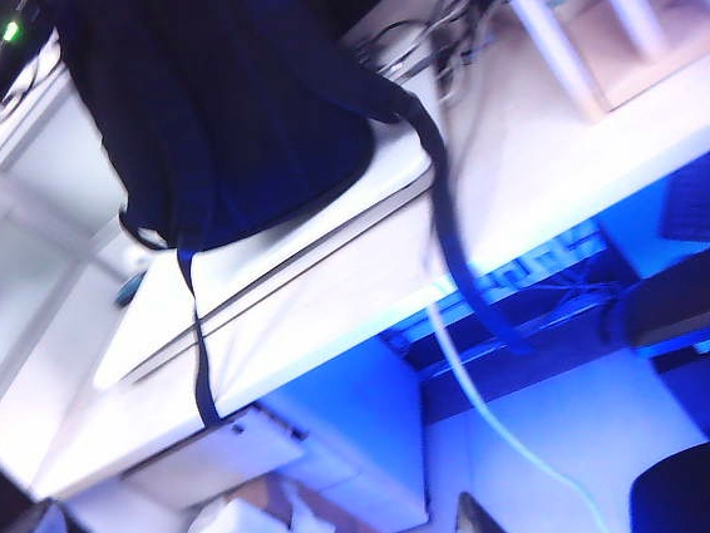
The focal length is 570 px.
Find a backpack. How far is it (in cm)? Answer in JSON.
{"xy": [223, 93], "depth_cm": 63.0}
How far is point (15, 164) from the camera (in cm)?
132.8
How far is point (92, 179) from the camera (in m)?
1.350
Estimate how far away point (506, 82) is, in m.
0.736
